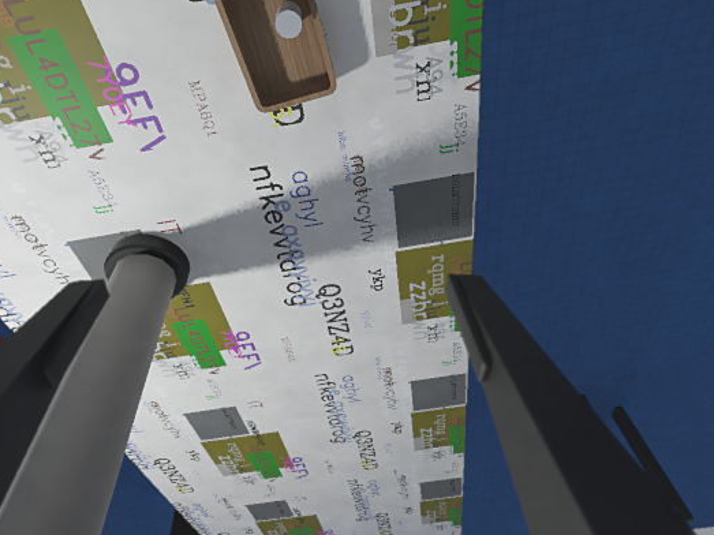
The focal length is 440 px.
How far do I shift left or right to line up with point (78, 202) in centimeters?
left: 23.5
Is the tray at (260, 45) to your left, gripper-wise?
yes
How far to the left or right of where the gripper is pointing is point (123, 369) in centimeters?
left: 14.9
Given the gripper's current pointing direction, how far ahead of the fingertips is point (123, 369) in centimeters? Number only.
15.2
